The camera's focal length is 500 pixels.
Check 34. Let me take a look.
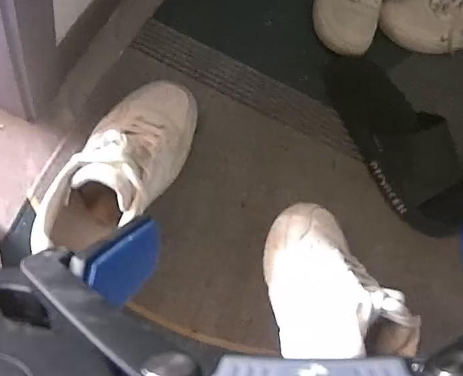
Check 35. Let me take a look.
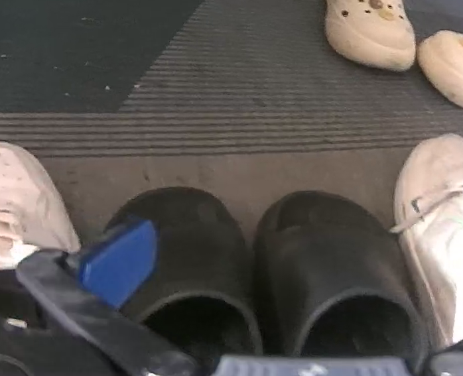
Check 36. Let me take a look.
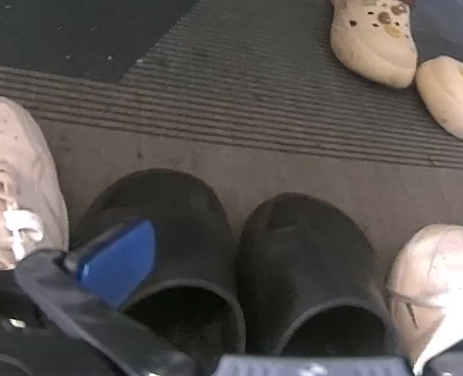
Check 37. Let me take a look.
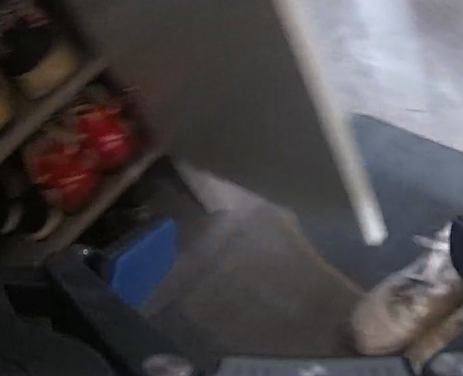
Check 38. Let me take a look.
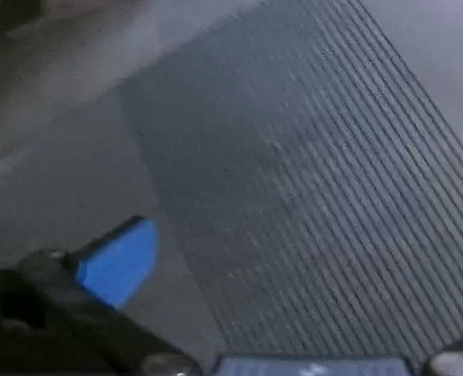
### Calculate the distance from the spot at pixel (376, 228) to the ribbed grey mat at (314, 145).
About 103 mm.

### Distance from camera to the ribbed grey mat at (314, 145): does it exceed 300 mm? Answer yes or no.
Yes.

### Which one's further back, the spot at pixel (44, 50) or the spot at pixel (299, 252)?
The spot at pixel (44, 50).

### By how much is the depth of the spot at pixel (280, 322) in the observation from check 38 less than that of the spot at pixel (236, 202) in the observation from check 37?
441 mm.

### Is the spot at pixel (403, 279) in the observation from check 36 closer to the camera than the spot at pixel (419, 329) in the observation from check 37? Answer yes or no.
Yes.

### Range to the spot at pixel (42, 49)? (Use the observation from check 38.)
About 635 mm.

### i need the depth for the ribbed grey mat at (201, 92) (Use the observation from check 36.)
About 491 mm.

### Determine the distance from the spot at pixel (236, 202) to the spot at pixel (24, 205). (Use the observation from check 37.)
About 371 mm.

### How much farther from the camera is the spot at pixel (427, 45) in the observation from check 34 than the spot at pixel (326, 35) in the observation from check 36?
102 mm.

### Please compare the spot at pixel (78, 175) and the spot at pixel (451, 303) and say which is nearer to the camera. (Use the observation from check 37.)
The spot at pixel (451, 303).

